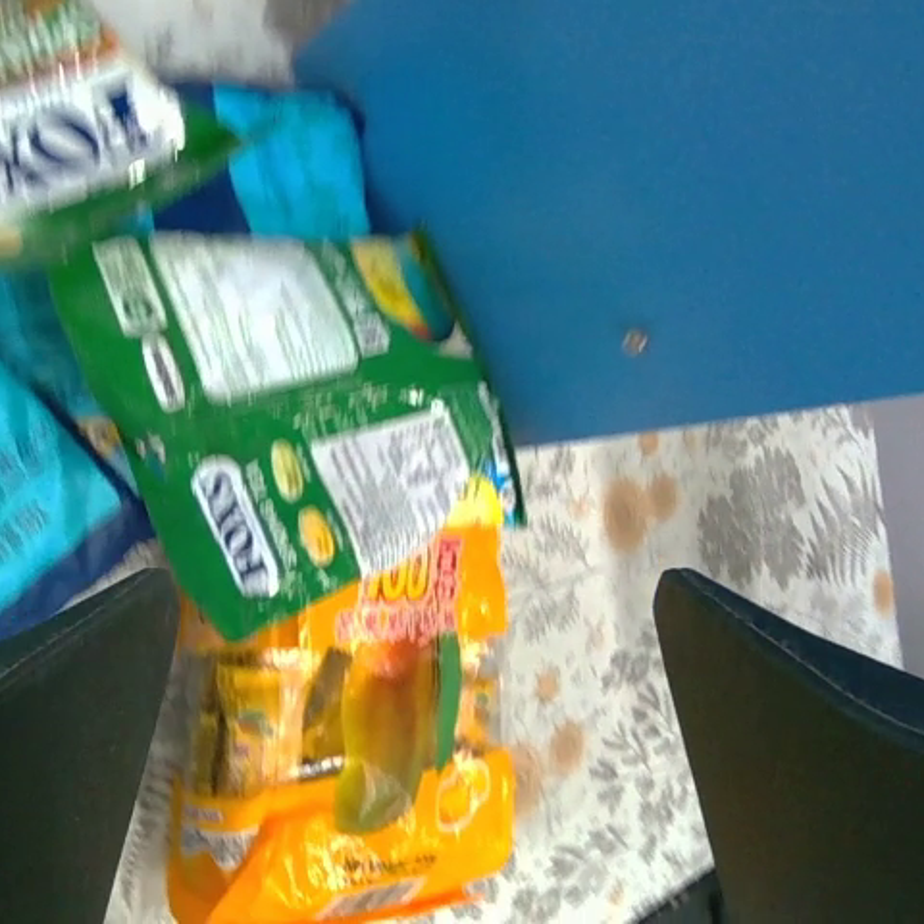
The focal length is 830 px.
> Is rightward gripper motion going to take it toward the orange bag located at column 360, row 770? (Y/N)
N.
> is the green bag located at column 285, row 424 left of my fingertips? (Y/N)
Y.
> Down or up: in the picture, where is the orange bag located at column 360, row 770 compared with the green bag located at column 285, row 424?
Down.
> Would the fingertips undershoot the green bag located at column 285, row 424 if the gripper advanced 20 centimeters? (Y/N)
N.
